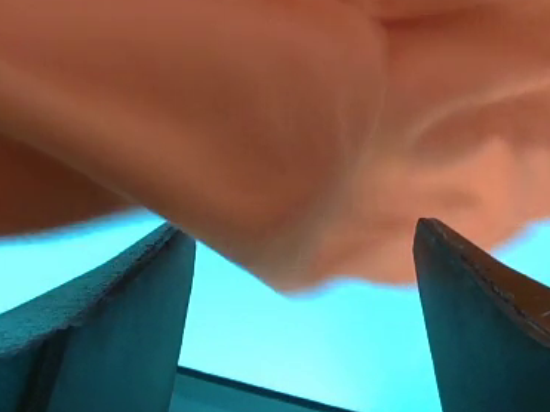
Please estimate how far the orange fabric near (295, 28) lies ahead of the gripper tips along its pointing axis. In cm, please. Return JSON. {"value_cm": 6.0}
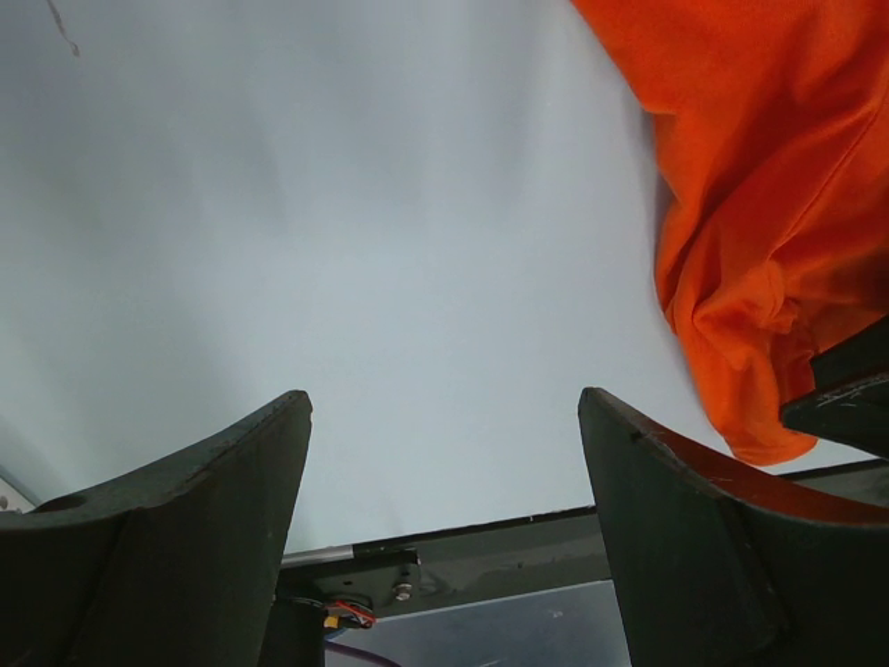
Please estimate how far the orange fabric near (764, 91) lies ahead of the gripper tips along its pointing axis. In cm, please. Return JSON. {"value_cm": 8.9}
